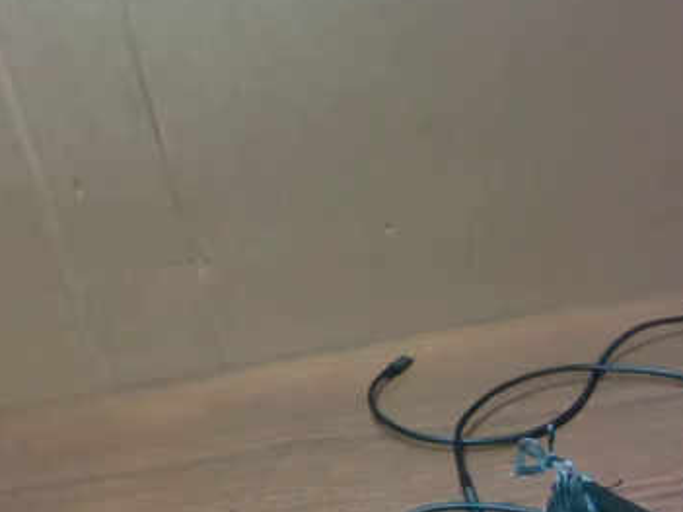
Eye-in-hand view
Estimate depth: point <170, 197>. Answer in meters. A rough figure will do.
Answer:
0.61 meters
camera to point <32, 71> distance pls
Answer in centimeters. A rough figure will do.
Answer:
58 centimeters
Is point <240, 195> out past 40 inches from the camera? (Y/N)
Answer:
N
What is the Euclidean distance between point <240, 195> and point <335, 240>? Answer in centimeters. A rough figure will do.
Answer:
10 centimeters
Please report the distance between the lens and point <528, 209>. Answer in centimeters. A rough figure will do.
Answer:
62 centimeters
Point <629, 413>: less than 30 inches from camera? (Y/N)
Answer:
Y
